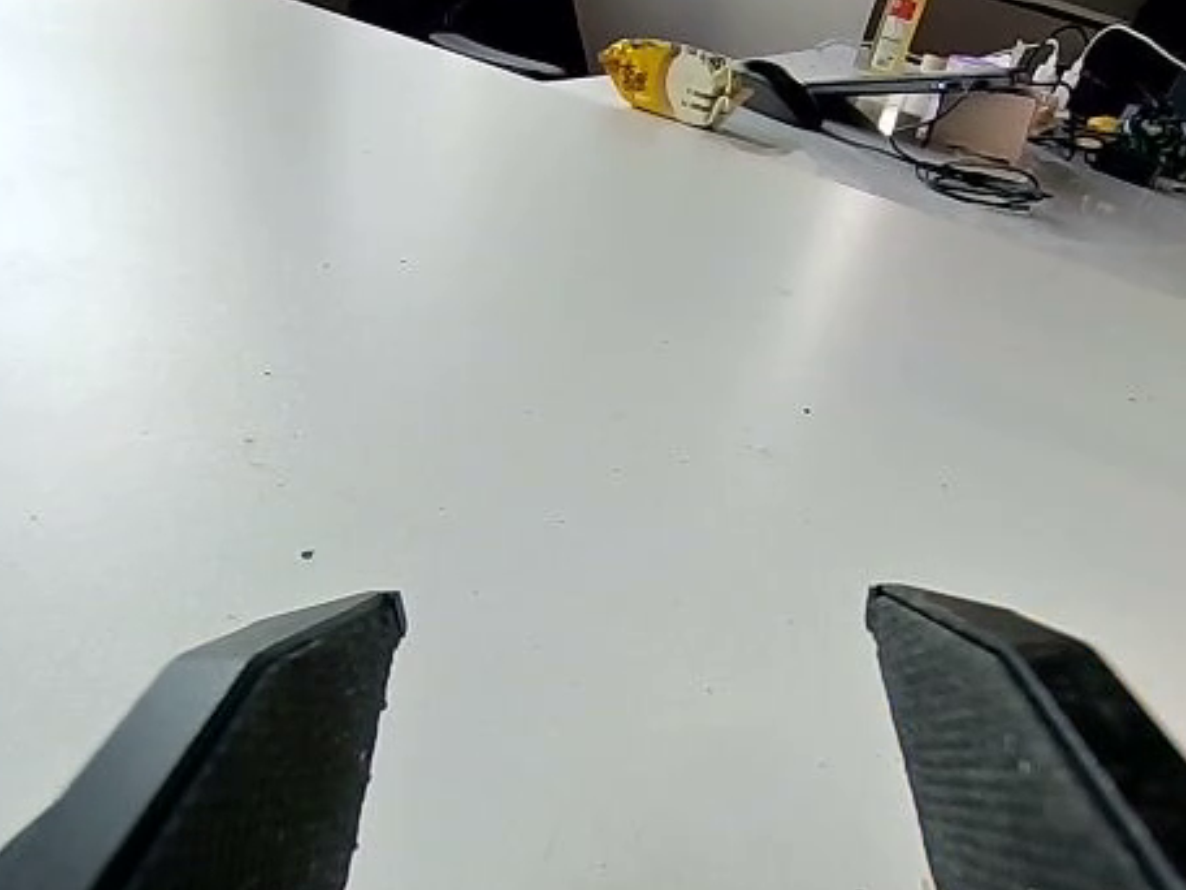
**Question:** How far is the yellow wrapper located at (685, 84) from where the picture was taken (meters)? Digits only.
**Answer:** 0.546

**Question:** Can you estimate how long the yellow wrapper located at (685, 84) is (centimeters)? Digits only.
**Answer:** 10.2

